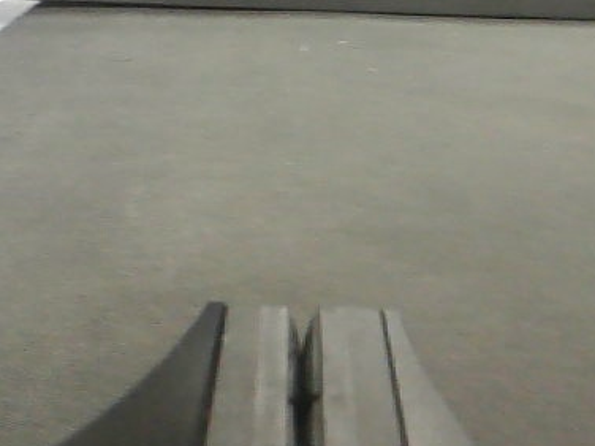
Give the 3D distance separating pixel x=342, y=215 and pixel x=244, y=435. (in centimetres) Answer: 41.2 cm
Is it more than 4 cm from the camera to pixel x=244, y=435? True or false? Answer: true
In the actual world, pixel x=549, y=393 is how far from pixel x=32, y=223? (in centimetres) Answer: 30.8 cm
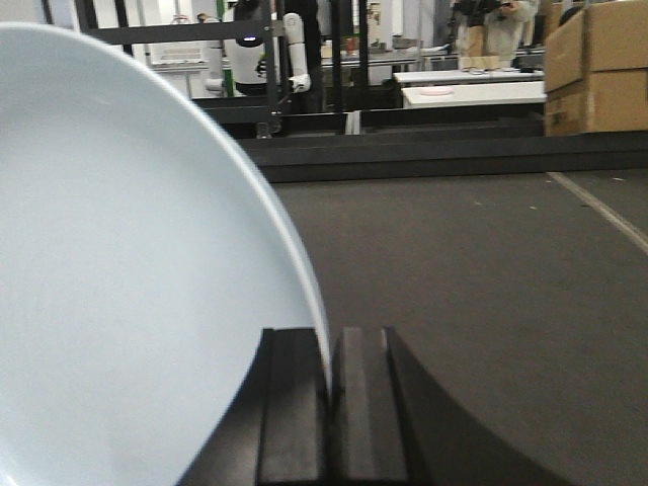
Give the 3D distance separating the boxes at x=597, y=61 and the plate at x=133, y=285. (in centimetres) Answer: 112.4 cm
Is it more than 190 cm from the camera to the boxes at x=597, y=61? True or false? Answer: false
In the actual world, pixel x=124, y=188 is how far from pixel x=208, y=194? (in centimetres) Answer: 2.8 cm
